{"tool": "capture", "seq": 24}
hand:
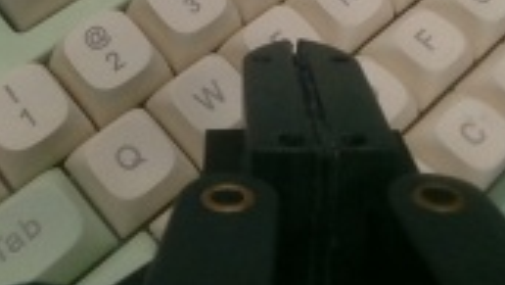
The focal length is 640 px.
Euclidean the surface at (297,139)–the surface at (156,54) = 5.2 centimeters
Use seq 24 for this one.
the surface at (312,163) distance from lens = 7.6 centimeters
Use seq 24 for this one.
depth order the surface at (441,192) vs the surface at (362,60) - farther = the surface at (362,60)
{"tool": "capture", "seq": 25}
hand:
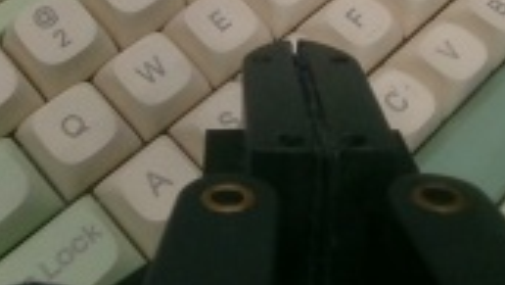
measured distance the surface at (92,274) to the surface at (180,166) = 2.5 centimeters
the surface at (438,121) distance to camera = 13.5 centimeters
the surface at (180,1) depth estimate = 13.9 centimeters
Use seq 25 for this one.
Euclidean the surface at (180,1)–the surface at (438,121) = 6.1 centimeters
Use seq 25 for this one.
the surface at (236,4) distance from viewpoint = 13.7 centimeters
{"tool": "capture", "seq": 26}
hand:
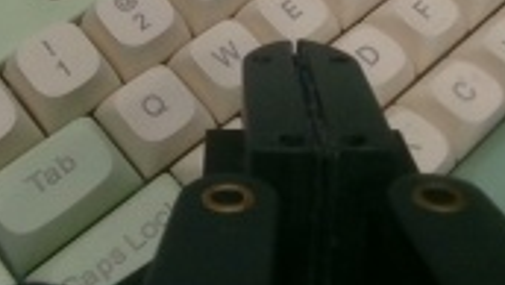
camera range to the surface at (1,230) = 11.3 centimeters
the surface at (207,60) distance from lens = 13.0 centimeters
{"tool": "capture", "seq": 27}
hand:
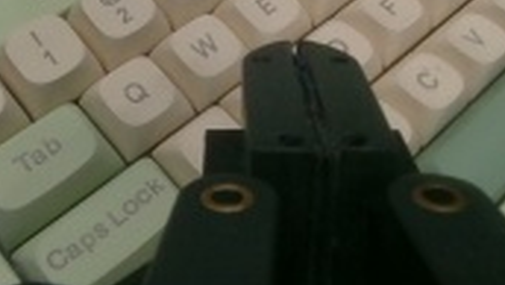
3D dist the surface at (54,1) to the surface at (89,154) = 4.2 centimeters
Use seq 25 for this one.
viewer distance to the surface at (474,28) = 14.5 centimeters
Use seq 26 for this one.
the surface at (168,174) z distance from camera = 12.4 centimeters
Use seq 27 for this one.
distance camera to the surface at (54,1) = 14.3 centimeters
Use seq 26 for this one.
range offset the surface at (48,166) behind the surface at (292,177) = 4.3 centimeters
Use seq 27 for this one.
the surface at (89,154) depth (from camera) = 12.4 centimeters
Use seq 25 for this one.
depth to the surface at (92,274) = 11.2 centimeters
